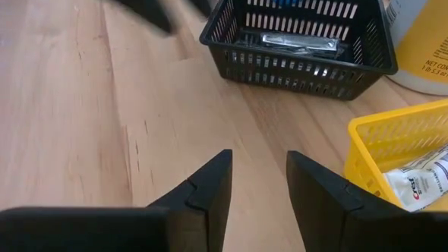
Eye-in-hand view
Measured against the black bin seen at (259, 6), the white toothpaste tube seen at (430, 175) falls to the right in the image.
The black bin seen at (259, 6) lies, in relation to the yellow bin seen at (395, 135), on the left side of it in the image.
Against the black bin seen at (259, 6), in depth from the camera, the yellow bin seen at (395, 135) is closer.
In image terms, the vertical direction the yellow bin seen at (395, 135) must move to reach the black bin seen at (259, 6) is up.
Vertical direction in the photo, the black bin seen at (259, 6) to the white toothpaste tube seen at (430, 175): down.
